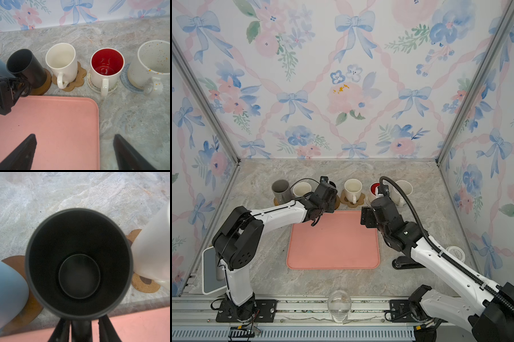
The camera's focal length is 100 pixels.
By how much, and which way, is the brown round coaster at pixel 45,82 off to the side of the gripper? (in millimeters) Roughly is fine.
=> left: 97
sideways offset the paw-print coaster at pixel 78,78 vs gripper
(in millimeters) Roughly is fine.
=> right: 17
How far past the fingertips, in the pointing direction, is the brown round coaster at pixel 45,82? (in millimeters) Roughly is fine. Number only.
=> 246
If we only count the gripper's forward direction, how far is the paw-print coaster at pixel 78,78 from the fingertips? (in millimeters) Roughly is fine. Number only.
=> 243
